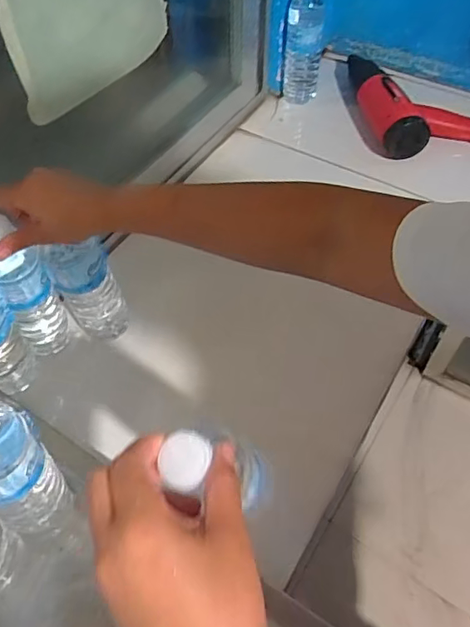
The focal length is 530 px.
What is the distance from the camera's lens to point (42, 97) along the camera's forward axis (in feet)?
1.751

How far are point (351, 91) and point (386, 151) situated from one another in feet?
0.552

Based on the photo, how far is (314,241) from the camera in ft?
1.435

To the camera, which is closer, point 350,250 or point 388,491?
point 350,250

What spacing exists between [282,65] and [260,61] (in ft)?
0.136

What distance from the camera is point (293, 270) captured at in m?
0.467

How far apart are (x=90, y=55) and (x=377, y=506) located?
1.292 meters

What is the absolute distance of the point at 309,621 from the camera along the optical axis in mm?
475

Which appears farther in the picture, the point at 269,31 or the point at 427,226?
the point at 269,31

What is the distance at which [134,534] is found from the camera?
0.819 ft

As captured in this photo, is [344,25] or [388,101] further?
[344,25]

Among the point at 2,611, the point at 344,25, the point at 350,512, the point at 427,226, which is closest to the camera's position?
the point at 427,226

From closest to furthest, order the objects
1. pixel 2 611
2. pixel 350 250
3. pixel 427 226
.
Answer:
pixel 427 226 < pixel 350 250 < pixel 2 611

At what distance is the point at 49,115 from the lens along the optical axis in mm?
552

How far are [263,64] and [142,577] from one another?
0.867 metres

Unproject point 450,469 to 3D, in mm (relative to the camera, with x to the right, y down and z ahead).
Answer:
(585, 420, 1497)

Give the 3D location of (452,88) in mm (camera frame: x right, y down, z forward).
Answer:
(401, -414, 959)

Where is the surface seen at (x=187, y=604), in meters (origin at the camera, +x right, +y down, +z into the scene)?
(-0.021, 0.127, 0.241)

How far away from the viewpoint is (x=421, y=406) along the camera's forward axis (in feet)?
5.095

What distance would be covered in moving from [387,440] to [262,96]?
101.7 cm

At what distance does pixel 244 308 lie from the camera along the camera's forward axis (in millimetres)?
712

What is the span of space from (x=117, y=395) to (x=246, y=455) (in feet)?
0.971

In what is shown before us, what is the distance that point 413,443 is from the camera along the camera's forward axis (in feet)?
5.002
